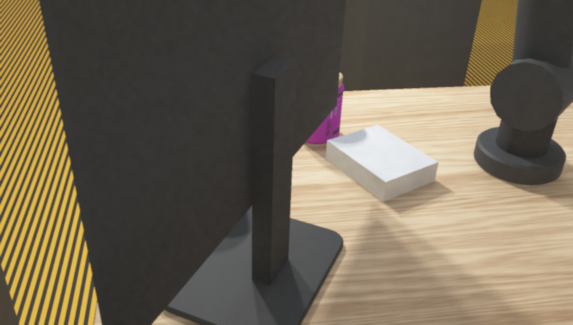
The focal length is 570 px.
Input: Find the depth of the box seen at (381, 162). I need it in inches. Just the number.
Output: 35.3
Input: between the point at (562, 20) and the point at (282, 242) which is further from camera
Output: point at (562, 20)
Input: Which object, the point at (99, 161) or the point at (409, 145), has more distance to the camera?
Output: point at (409, 145)
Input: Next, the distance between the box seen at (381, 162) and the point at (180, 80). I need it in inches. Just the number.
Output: 20.1
